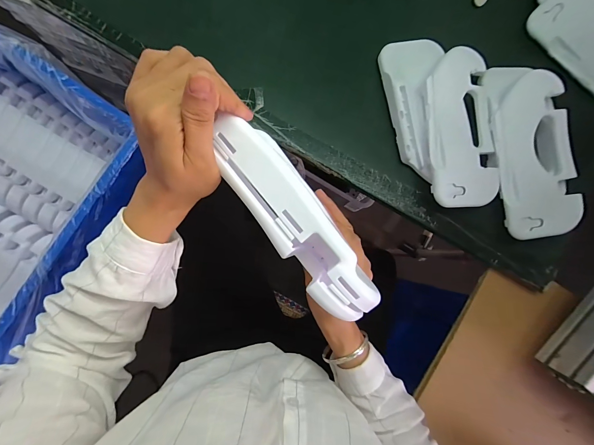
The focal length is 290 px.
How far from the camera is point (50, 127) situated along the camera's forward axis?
657 mm

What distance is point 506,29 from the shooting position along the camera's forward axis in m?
0.560

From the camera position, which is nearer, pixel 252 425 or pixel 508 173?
pixel 252 425

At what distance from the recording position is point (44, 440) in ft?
0.616

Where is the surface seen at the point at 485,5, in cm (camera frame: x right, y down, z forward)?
(35.8, -41.2, 55.9)

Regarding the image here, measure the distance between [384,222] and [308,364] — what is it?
3.590 ft

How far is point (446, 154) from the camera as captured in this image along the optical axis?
0.476 metres

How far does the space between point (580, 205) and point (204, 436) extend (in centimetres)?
64.2

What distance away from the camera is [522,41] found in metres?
0.566

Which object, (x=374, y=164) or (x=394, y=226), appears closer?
(x=374, y=164)

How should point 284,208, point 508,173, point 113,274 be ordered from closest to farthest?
point 284,208, point 113,274, point 508,173

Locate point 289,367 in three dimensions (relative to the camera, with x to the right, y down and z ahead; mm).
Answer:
(-10, 181, 349)

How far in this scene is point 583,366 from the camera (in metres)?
0.472

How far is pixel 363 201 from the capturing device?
104.2 cm

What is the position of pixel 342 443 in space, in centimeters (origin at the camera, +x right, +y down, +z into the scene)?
(3.7, 18.2, 23.1)

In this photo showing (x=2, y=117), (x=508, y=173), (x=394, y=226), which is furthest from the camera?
(x=394, y=226)

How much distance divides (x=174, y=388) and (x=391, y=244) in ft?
4.021

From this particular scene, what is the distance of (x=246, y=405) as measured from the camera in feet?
0.764

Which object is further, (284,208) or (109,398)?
(109,398)

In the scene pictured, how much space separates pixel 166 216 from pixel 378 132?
0.399 meters

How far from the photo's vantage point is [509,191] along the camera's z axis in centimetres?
49.3

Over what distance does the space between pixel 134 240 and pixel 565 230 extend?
664 mm

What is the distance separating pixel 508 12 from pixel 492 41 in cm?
6.9
